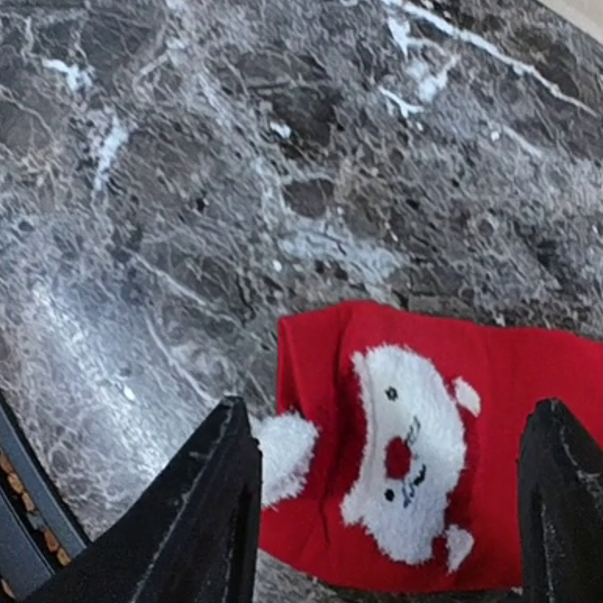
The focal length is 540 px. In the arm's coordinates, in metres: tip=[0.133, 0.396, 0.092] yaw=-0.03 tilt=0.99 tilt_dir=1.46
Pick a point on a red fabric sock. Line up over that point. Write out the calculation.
Red fabric sock: pixel (394, 433)
Where the gripper would land: (359, 437)
Gap right in the picture ≈ 0.010 m
Gap up in the picture ≈ 0.001 m
Picture right, in the arm's axes = (cos(yaw), sin(yaw)) = (cos(-0.03), sin(-0.03)) = (1.000, -0.030)
Picture up, in the arm's axes = (-sin(yaw), cos(yaw)) = (0.030, 1.000)
Move = gap right × picture right + gap up × picture up = 0.010 × (1.000, -0.030) + 0.001 × (0.030, 1.000) = (0.010, 0.001) m
New position = tip + move = (0.133, 0.396) + (0.010, 0.001) = (0.143, 0.397) m
Length of the move = √(0.010² + 0.001²) = 0.010 m
Lined up before the move (within 0.02 m)? 0.010 < 0.02, so yes
